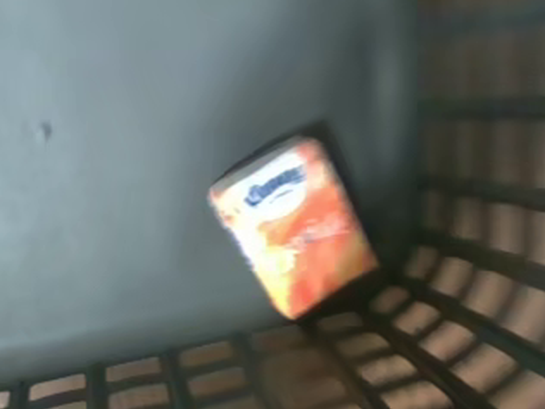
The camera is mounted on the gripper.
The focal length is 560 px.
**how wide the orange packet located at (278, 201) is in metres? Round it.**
Approx. 0.06 metres

